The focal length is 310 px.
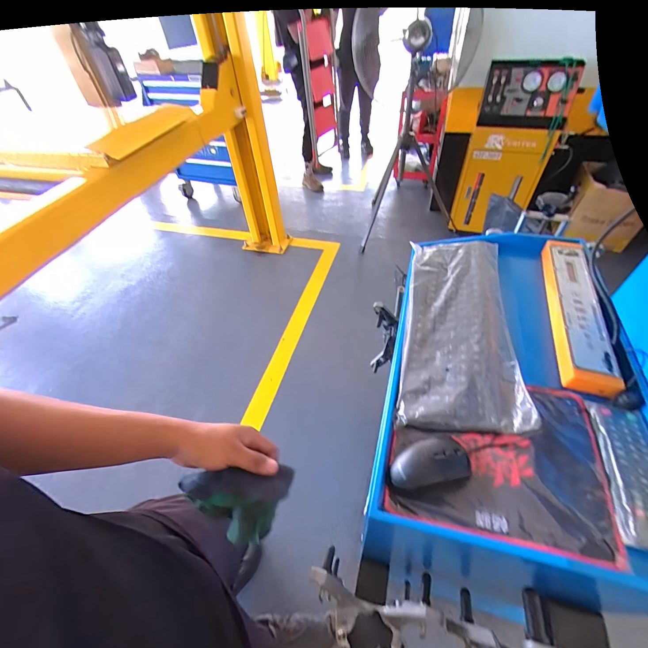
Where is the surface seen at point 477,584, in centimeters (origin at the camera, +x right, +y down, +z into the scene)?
(28.1, 47.8, 57.4)

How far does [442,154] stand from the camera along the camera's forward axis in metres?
2.424

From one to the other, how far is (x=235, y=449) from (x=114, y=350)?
1894 mm

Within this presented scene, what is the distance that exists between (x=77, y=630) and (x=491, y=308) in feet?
2.048

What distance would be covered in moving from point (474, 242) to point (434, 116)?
2148 mm

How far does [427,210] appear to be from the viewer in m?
2.623

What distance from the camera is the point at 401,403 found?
48.5 cm

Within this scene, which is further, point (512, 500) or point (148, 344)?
point (148, 344)

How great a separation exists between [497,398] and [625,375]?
175 millimetres

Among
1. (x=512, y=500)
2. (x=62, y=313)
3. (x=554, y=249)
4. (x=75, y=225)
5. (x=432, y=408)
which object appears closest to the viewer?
(x=512, y=500)

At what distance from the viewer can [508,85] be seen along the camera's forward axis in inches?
65.17

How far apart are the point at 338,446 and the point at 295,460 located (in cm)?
22.2

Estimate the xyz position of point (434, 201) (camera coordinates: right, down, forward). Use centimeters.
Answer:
(91.9, -101.8, 259.8)

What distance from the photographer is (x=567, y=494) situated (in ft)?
1.229

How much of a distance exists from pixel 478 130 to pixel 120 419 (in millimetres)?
2224

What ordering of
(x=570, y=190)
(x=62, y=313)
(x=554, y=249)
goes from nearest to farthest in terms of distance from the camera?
(x=554, y=249)
(x=570, y=190)
(x=62, y=313)

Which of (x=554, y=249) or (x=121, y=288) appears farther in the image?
(x=121, y=288)

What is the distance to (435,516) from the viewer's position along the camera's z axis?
1.306 feet

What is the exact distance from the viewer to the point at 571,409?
0.437m

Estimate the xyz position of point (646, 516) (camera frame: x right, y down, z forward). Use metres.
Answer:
(0.346, 0.207, 0.336)

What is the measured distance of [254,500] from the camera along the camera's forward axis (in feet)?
1.243

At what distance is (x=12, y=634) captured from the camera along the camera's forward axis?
154 millimetres

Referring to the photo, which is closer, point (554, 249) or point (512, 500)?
point (512, 500)
